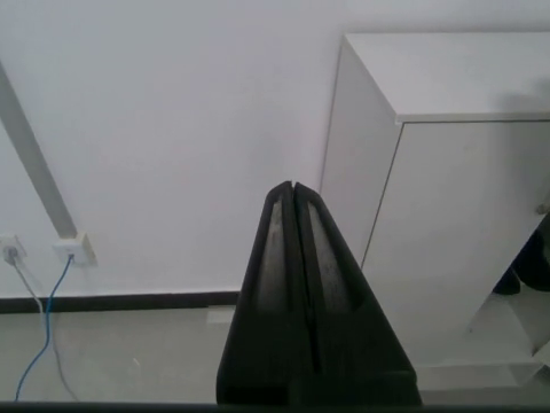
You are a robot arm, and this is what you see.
At what distance from the camera does the door near (470,230) appear?
Roughly 47.8 cm from the viewpoint.
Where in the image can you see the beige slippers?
The camera can't see the beige slippers from here.
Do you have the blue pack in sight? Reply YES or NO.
NO
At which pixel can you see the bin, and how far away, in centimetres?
I can't find the bin in this picture.
